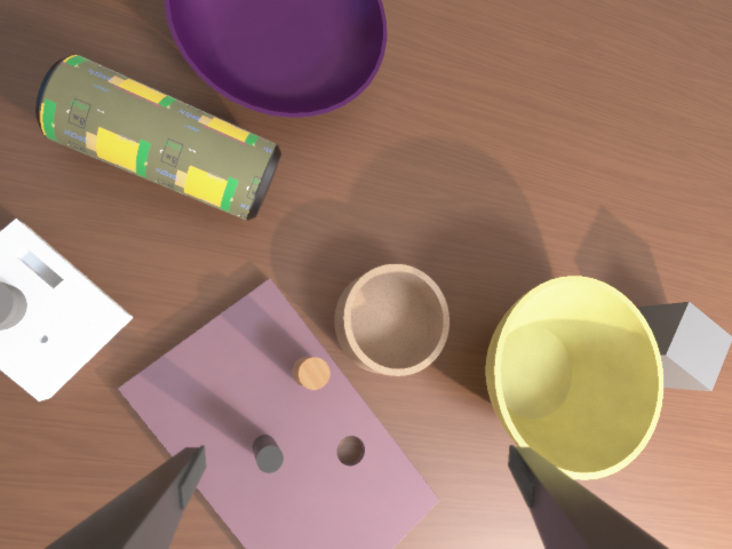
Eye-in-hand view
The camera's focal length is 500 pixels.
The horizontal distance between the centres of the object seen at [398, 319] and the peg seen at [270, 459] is 0.118 m.
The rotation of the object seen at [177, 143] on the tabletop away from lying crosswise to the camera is 20°.
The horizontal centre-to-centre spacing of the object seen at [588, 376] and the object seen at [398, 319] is 0.125 m.
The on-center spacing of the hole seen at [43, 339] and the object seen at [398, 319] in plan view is 0.212 m.
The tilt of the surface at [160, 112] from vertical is 76°.
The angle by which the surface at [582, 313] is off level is 62°.
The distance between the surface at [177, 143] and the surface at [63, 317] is 0.121 m.
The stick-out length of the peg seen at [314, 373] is 0.028 m.
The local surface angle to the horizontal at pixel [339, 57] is 31°.
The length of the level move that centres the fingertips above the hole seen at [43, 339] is 0.148 m.
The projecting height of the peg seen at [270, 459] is 0.039 m.
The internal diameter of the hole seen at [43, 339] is 0.005 m.
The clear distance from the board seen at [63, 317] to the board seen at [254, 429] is 0.025 m.
